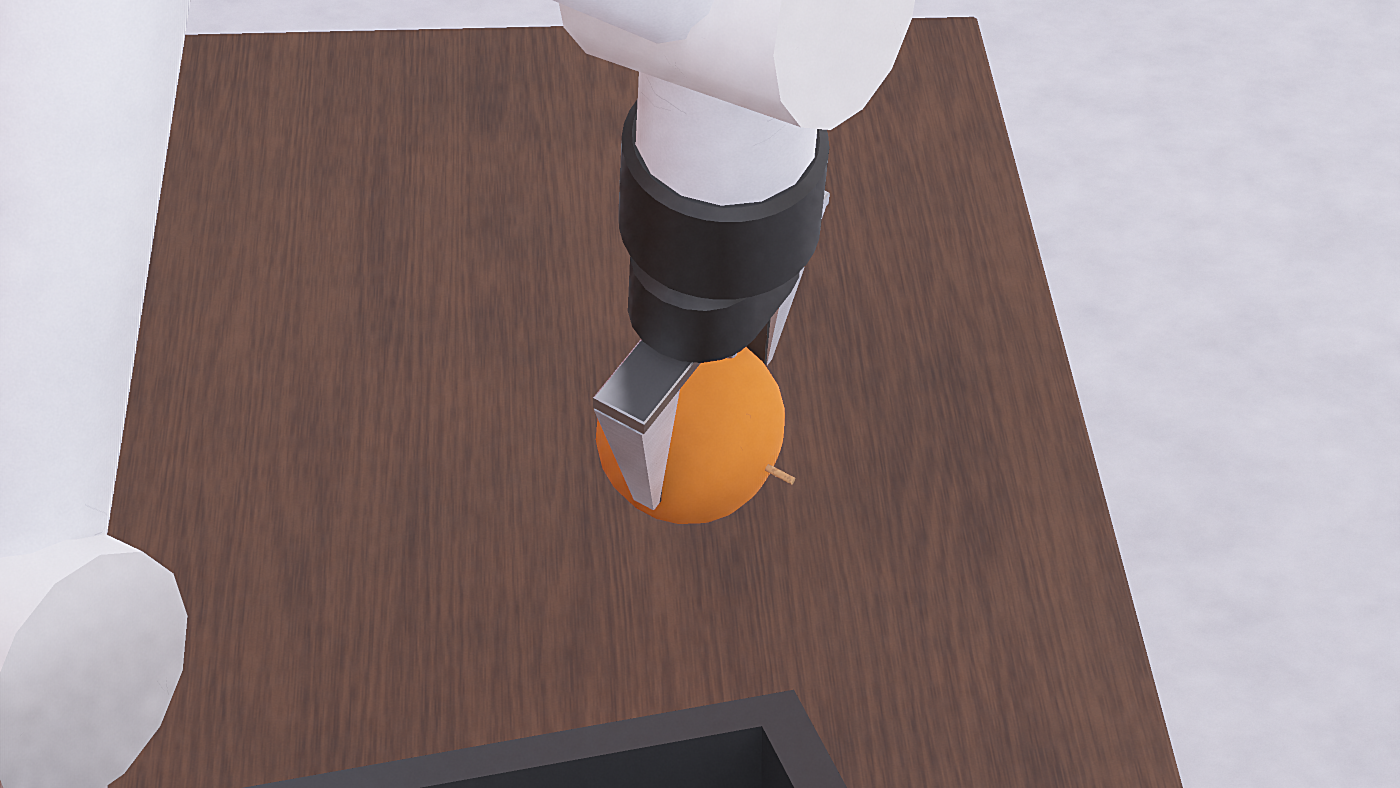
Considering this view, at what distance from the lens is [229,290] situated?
1.50 metres

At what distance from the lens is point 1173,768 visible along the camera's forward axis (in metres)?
1.23

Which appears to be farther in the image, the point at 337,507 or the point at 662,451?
the point at 337,507

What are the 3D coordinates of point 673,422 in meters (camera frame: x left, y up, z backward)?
(0.008, -0.009, -1.168)

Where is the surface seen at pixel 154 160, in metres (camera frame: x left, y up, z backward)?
(0.135, 0.058, -0.920)

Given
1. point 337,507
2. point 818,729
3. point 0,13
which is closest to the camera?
point 0,13

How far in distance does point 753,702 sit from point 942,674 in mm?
390

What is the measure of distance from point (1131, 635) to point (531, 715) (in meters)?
0.21

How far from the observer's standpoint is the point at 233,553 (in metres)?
1.34

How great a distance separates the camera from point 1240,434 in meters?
2.81

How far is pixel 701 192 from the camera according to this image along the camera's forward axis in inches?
42.92

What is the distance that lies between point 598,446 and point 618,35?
0.21m

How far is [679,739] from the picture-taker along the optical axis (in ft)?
2.89

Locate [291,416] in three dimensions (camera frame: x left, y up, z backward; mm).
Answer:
(156, -9, -1420)

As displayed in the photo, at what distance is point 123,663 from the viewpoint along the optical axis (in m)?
0.95

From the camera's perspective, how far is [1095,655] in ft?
4.22

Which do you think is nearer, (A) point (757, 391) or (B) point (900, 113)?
(A) point (757, 391)

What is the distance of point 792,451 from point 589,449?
0.08 metres

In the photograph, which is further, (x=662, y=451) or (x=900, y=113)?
(x=900, y=113)

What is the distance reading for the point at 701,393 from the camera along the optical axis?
1.20 m

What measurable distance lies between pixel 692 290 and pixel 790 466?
0.28m

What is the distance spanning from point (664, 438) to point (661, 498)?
4.4 cm

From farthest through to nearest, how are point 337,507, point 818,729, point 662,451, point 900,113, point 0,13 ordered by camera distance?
point 900,113, point 337,507, point 818,729, point 662,451, point 0,13
